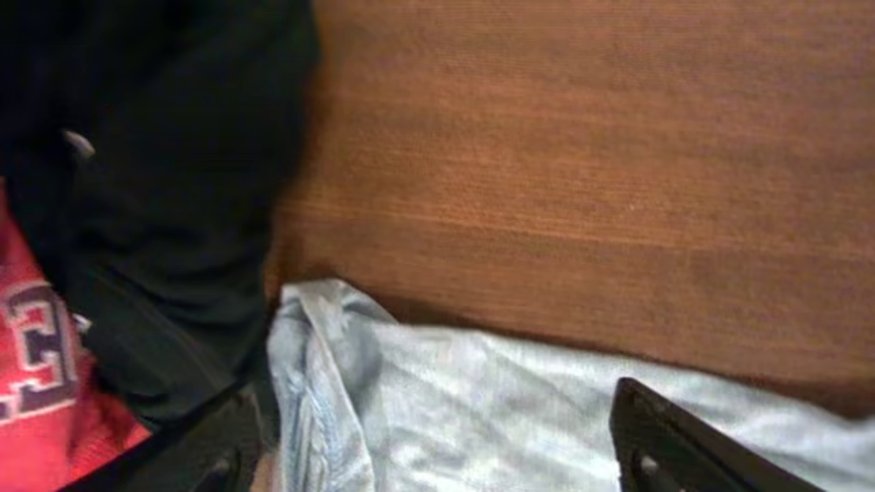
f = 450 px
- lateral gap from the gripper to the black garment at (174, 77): left: 99 mm
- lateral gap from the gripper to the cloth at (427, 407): left: 4 mm
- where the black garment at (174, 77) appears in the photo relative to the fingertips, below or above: above
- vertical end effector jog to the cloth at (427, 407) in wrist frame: down: 64 mm
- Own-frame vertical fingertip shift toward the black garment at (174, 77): up
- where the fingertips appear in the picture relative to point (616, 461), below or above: above
